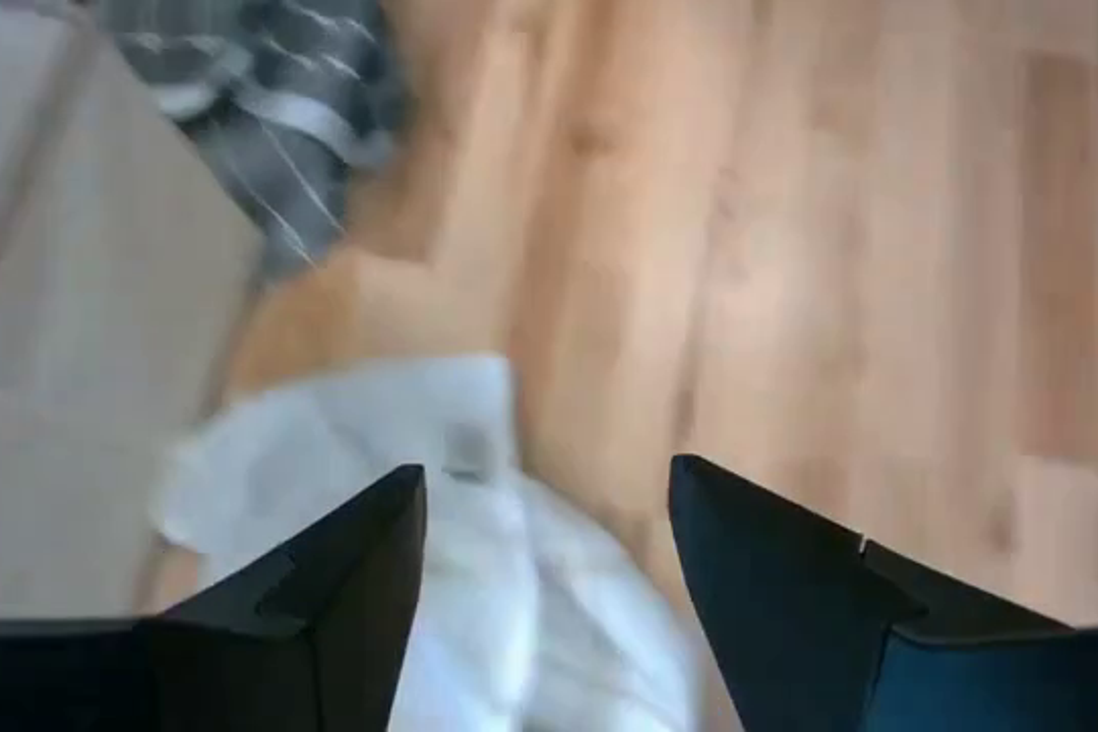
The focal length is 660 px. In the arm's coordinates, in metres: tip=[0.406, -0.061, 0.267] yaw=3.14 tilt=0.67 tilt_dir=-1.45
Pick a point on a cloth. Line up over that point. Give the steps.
Cloth: at (552, 643)
Going straight down, the gripper lands at: (562, 555)
Error right in the picture: about -0.007 m
Error up in the picture: about -0.042 m
Picture right, in the arm's axes = (cos(yaw), sin(yaw)) = (cos(3.14), sin(3.14)) = (-1.000, 0.002)
Picture up, in the arm's axes = (-sin(yaw), cos(yaw)) = (-0.002, -1.000)
Move = error right * picture right + error up * picture up = -0.007 * (-1.000, 0.002) + (-0.042) * (-0.002, -1.000) = (0.007, 0.042) m
Goal = tip + move = (0.406, -0.061) + (0.007, 0.042) = (0.413, -0.019) m
Length of the move = sqrt(0.007^2 + 0.042^2) = 0.043 m
Lined up already (within 0.02 m)? 0.043 >= 0.02, so no
